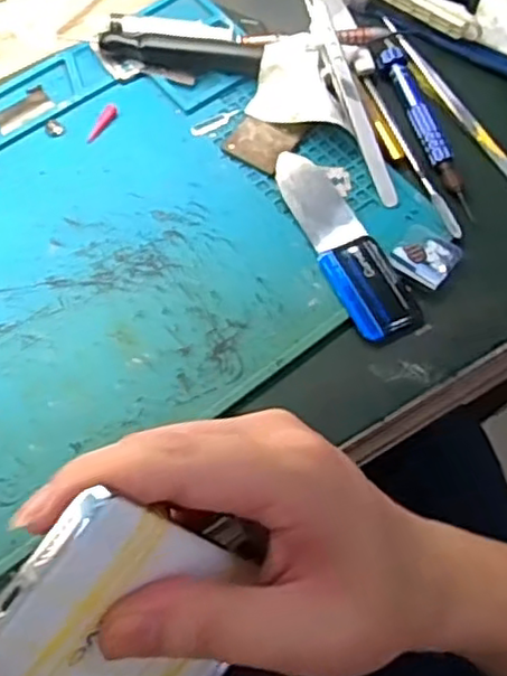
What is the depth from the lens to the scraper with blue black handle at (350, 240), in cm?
40.3
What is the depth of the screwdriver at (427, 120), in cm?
43.4
